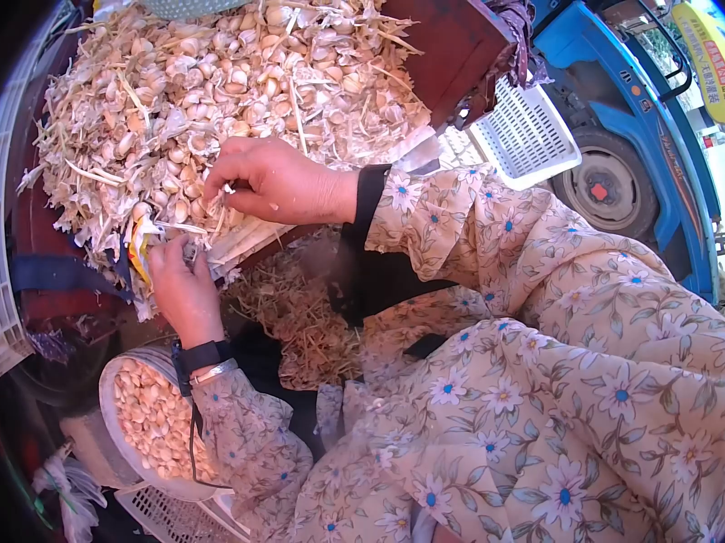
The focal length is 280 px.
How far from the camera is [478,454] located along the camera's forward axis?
0.336ft

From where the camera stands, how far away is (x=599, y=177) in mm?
661

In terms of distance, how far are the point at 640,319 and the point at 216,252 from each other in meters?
0.403

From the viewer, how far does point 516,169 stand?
0.850m

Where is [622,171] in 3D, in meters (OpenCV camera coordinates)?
(0.859, -0.349, 0.577)

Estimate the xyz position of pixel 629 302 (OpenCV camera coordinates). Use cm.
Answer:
(13.8, 1.6, 9.5)

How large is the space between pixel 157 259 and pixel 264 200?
14.9 centimetres

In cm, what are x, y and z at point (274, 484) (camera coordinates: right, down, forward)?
(-9.4, 21.1, 20.8)

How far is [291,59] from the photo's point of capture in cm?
27.2

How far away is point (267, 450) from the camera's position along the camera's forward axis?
8.86 inches

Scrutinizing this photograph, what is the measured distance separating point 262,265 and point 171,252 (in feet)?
1.533

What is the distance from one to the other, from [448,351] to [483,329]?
0.113 feet

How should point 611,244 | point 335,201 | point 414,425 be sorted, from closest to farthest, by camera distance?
point 611,244 → point 414,425 → point 335,201

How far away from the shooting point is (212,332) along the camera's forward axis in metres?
0.246

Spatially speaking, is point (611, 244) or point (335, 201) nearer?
point (611, 244)

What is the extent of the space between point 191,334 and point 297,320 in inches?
14.21

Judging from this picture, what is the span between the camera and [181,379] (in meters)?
0.250

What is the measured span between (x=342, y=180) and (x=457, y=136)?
0.512m

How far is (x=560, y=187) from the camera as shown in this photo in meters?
0.851

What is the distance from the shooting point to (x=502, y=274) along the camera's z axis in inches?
8.63

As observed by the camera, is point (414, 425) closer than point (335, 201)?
Yes

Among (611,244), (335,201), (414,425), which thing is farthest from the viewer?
(335,201)
